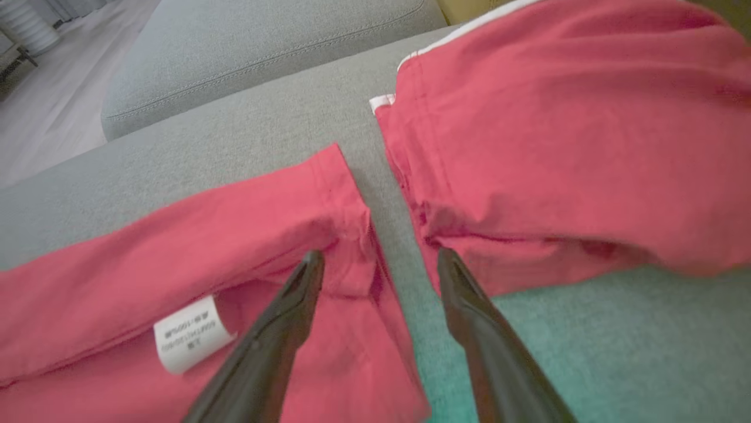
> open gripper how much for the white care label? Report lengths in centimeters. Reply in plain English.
Approximately 2.6 cm.
